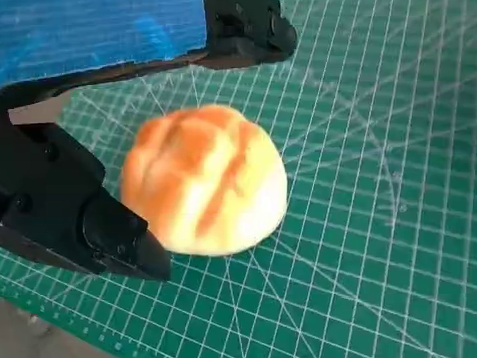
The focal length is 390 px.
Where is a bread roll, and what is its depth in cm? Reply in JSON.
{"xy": [206, 178], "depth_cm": 16.7}
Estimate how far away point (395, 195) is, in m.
0.180
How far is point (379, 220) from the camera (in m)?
0.177
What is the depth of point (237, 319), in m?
0.173
